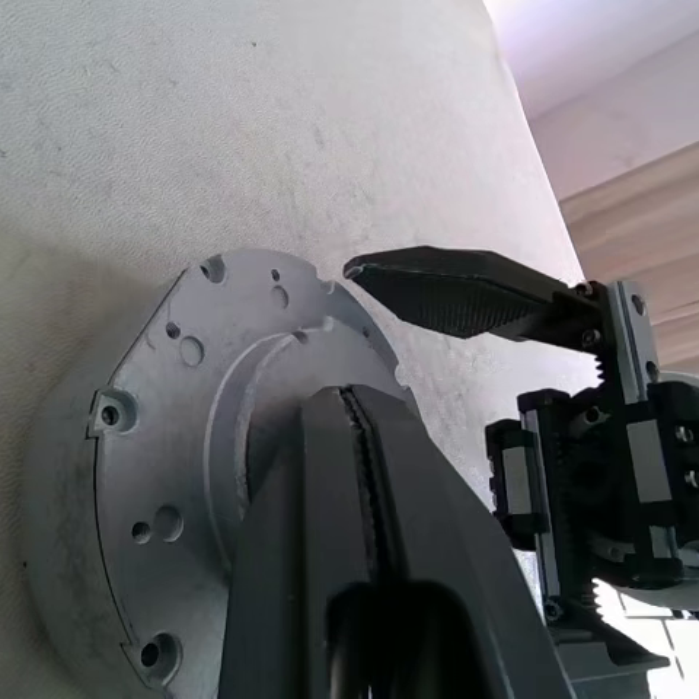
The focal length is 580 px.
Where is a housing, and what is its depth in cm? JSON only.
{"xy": [162, 408], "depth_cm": 9.1}
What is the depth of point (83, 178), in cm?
13.4
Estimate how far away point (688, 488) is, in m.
0.127
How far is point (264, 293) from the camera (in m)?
0.118
